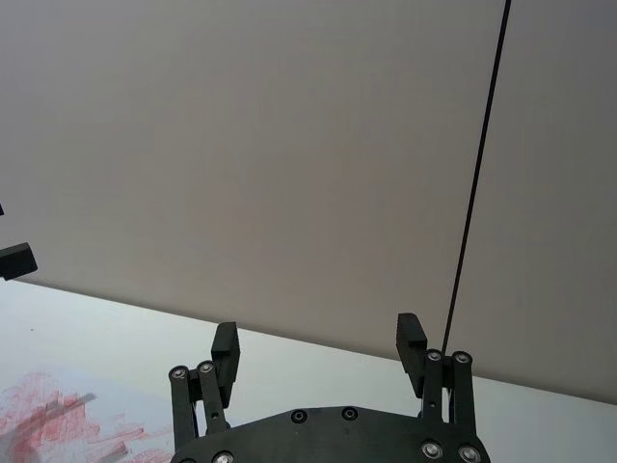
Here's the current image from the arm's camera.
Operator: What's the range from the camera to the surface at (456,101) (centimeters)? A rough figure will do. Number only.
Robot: 33
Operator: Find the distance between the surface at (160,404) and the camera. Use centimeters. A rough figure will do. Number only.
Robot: 39
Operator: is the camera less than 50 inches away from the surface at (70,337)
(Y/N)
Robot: Y
